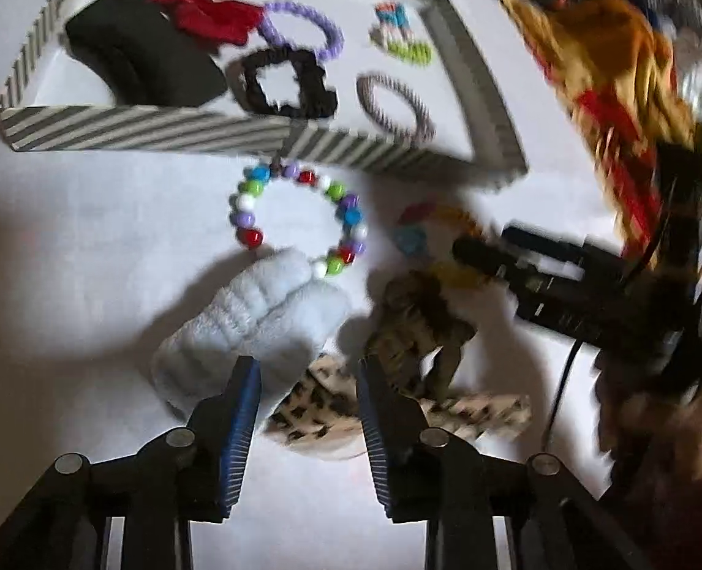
| closest to lens, the leopard-print scrunchie located at x=310, y=411 or the brown scrunchie located at x=420, y=331 | the leopard-print scrunchie |
| the point at x=369, y=136 to the fluffy pale blue scrunchie located at x=255, y=325 dist | 4 inches |
| the fluffy pale blue scrunchie located at x=255, y=325 camera depth | 5 inches |
| the point at x=359, y=88 depth estimate | 9 inches |
| the point at x=551, y=400 camera depth | 10 inches |
